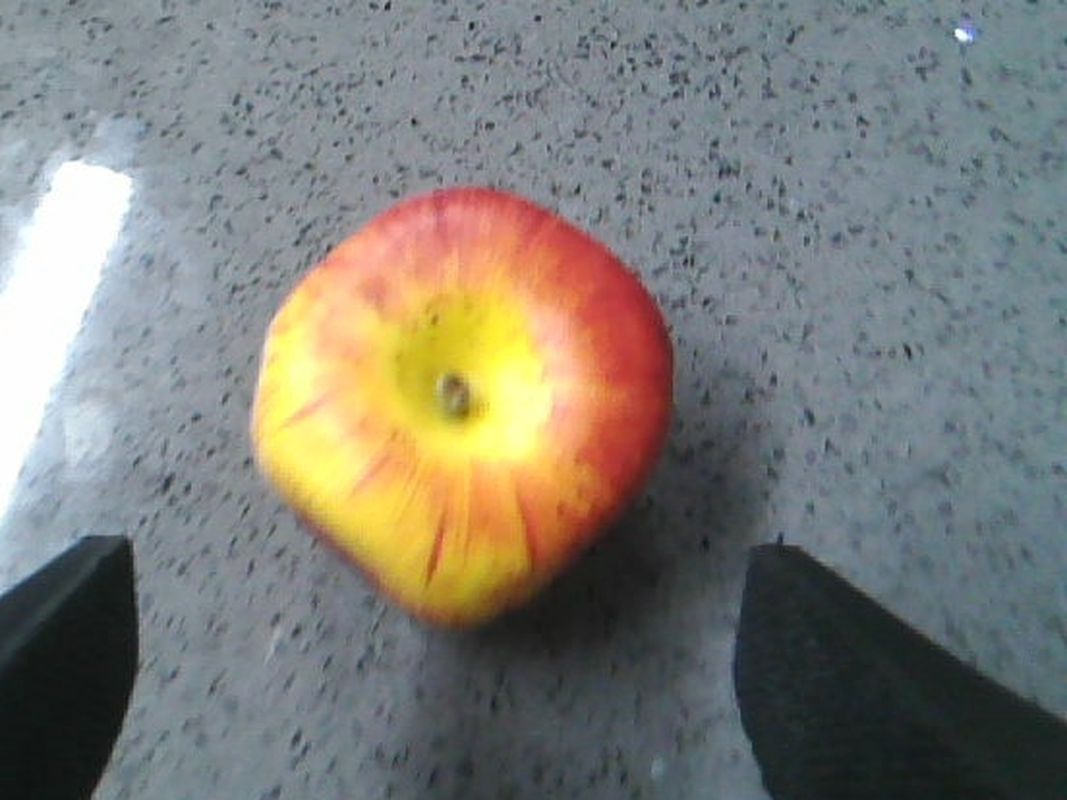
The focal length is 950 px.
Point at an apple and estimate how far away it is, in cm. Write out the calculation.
Pixel: (462, 410)
Edges: (320, 536), (607, 249)
Apparent span = sqrt((607 - 320)^2 + (536 - 249)^2) = 406 px
True span: about 6.9 cm
Depth = focal length * true span / apparent span = 950 * 6.9 / 406 = 16.1 cm
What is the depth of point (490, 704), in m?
0.202
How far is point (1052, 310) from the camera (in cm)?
22.5
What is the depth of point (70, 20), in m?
0.242
